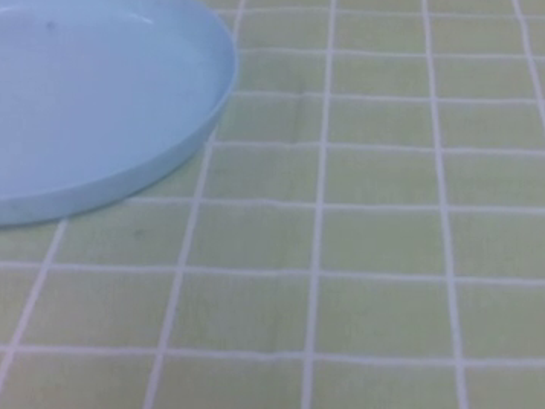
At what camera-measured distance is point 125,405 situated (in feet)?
0.974

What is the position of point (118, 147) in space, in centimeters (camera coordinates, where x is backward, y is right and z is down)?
(-40.4, -6.6, -2.4)

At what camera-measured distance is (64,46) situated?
0.471m

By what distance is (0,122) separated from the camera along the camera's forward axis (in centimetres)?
42.0

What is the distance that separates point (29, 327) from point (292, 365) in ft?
0.305

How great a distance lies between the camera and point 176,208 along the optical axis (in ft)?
1.234

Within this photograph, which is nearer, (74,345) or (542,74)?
(74,345)

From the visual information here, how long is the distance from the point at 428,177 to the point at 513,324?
0.090m

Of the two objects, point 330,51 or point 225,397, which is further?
point 330,51

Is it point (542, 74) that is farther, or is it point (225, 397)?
point (542, 74)

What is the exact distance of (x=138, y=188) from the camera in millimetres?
378

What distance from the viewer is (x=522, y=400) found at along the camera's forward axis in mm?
293

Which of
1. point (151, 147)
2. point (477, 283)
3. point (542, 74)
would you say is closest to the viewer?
point (477, 283)

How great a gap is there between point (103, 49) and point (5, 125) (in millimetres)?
74

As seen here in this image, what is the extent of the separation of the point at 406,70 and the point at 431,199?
0.103 metres

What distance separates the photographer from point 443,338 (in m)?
0.316

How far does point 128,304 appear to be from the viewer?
334 mm

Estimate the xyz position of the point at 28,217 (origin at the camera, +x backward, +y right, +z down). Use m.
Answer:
(-0.360, -0.093, 0.005)

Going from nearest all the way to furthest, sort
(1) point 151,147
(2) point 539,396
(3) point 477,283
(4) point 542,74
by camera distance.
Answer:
(2) point 539,396
(3) point 477,283
(1) point 151,147
(4) point 542,74

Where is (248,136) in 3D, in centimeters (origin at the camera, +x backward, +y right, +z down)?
(-41.6, -1.1, -3.0)

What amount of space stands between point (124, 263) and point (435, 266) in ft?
0.384

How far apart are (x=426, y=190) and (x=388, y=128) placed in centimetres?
4.7

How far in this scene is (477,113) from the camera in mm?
428
